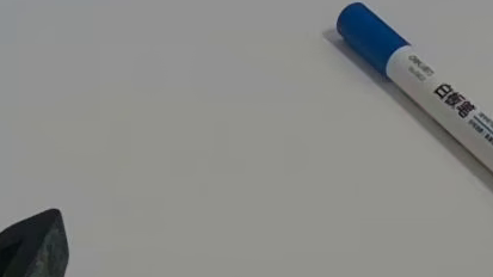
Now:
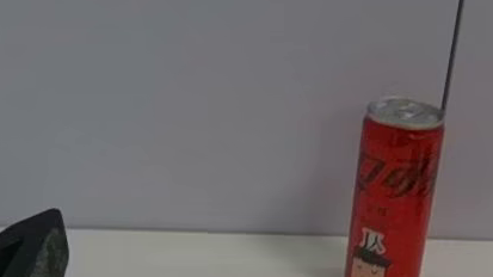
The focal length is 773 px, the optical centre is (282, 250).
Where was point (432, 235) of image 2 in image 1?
out of view
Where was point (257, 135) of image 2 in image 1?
out of view
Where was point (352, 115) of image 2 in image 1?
out of view
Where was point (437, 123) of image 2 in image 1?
out of view
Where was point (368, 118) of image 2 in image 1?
out of view
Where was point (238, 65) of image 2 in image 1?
out of view
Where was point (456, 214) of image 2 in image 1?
out of view
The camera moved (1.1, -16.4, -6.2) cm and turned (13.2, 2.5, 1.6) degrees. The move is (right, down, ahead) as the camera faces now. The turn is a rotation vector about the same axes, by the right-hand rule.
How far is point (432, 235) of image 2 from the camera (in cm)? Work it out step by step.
Match in image 1: out of view, so can't triangulate
Depth by eye ≈ 67.4 cm
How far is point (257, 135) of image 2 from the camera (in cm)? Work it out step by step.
Match in image 1: out of view, so can't triangulate
Depth by eye ≈ 62.5 cm
